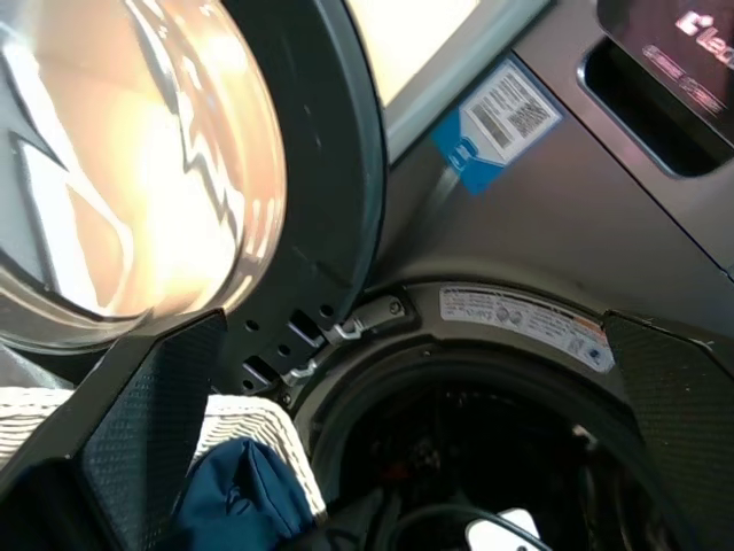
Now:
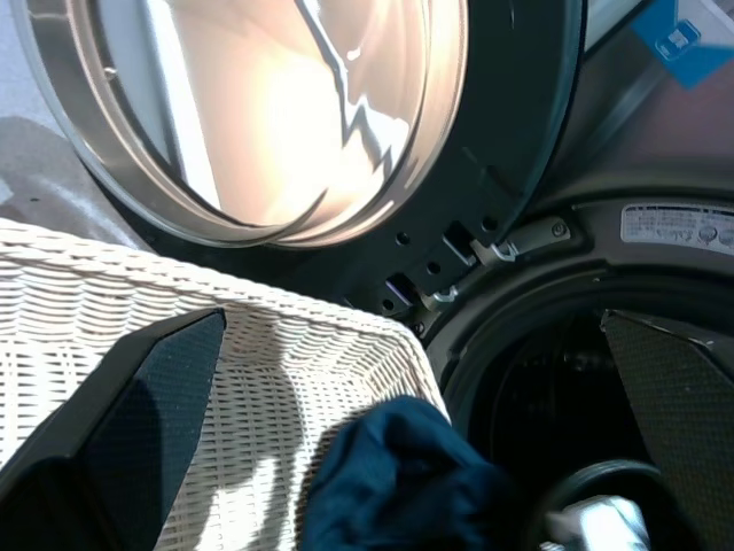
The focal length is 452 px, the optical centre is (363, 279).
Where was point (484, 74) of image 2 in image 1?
[300, 186]
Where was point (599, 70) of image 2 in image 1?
[409, 172]
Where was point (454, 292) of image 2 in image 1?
[313, 365]
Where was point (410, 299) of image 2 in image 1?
[268, 377]
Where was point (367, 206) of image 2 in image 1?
[215, 297]
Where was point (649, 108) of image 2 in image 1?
[450, 207]
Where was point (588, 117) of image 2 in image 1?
[405, 211]
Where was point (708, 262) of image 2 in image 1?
[506, 338]
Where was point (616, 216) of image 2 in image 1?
[436, 297]
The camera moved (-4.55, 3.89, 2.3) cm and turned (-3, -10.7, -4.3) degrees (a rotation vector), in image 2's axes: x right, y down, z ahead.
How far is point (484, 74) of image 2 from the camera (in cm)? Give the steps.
In image 1: (300, 186)
Lens distortion: small
Without the rotation = (300, 186) rotated by (3, 10.7, 4.3) degrees = (393, 160)
Parallax in x = 393 - 484 = -91 px
Pixels from centre = 393 - 363 = 30 px
Depth = (focal length * move right - pixels from centre * move ahead) / parallax = (452 * (-4.55) - 30 * 2.3) / (-91) = (-2056.6 - 69) / (-91) = -2125.6 / (-91) = 23.4 cm
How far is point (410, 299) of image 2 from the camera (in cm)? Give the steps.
In image 1: (268, 377)
Lens distortion: small
Without the rotation = (268, 377) rotated by (3, 10.7, 4.3) degrees = (348, 347)
Parallax in x = 348 - 410 = -62 px
Pixels from centre = 348 - 363 = -15 px
Depth = (focal length * move right - pixels from centre * move ahead) / parallax = (452 * (-4.55) - (-15) * 2.3) / (-62) = (-2056.6 - (-34.5)) / (-62) = -2022.1 / (-62) = 32.6 cm
